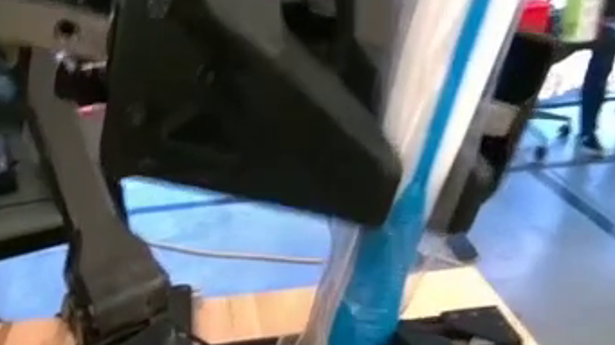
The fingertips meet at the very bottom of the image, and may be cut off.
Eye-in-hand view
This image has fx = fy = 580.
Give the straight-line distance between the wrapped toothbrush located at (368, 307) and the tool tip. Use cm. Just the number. 2.0
